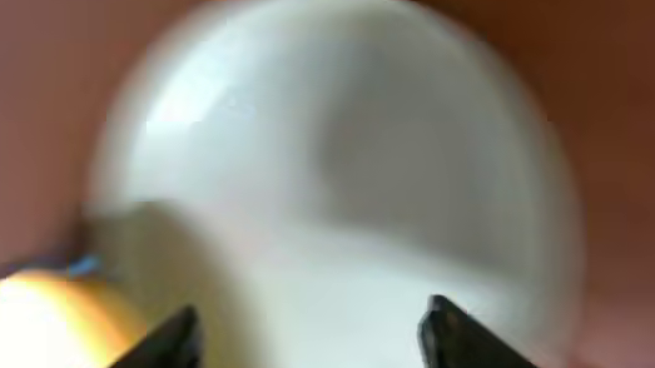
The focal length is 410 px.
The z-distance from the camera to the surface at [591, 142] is 121 mm.
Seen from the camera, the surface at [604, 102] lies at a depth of 120 mm.
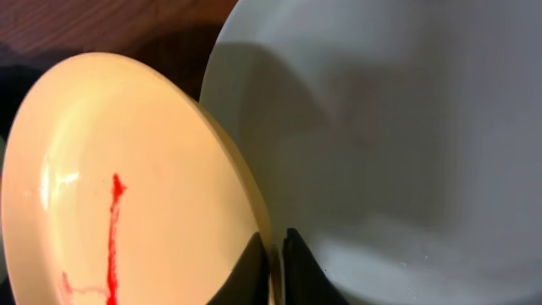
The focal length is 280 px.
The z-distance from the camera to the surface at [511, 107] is 105 mm.
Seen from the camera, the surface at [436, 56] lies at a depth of 114 mm.
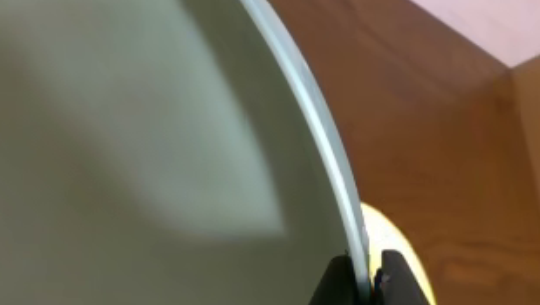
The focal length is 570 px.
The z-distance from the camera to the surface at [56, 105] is 134 mm.
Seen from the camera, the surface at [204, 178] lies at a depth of 120 mm.
